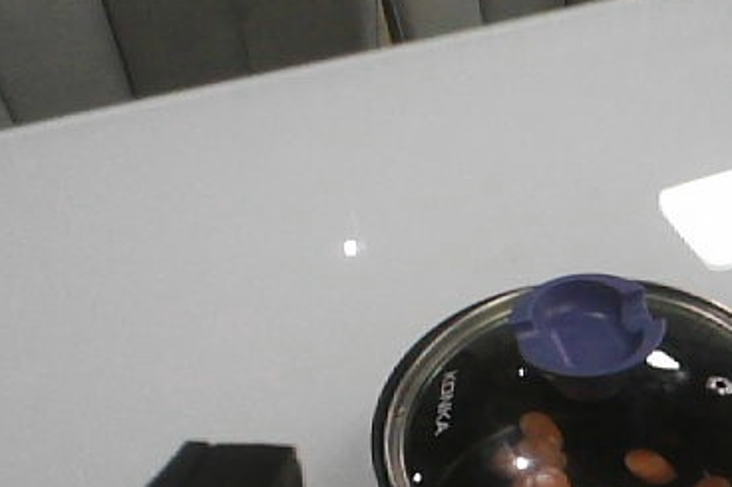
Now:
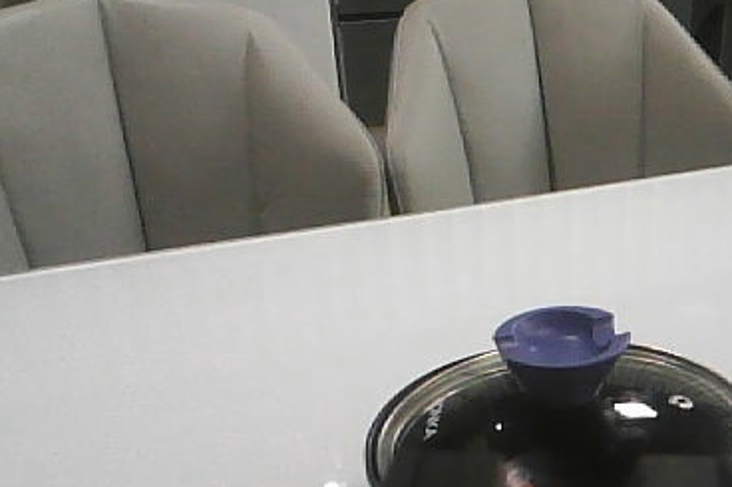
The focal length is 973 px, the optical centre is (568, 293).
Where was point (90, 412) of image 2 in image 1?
[76, 318]
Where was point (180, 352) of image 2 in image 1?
[166, 236]
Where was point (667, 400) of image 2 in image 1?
[704, 378]
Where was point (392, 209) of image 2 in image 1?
[389, 14]
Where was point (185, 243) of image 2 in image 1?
[165, 56]
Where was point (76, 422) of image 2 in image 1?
[62, 331]
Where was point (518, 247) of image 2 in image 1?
[530, 86]
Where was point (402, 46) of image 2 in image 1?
out of view
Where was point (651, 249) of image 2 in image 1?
[678, 87]
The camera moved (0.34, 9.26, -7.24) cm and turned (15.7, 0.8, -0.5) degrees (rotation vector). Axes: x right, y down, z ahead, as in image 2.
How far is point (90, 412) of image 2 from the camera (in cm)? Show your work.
Same point in image 1: (76, 318)
Lens distortion: small
Corrected for the turn = (76, 318) rotated by (-15.7, -0.8, 0.5) degrees = (34, 590)
Parallax in y = 590 - 412 = 178 px
Pixels from centre = 590 - 293 = 297 px
Depth = (focal length * move down - pixels from centre * move ahead) / parallax = (973 * 9.26 - 297 * (-7.24)) / 178 = (9009.98 - (-2150.28)) / 178 = 11160.26 / 178 = 62.7 cm
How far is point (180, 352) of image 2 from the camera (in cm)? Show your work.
Same point in image 1: (166, 236)
Lens distortion: small
Corrected for the turn = (166, 236) rotated by (-15.7, -0.8, 0.5) degrees = (140, 503)
Parallax in y = 503 - 352 = 151 px
Pixels from centre = 503 - 293 = 210 px
Depth = (focal length * move down - pixels from centre * move ahead) / parallax = (973 * 9.26 - 210 * (-7.24)) / 151 = (9009.98 - (-1520.4)) / 151 = 10530.38 / 151 = 69.7 cm
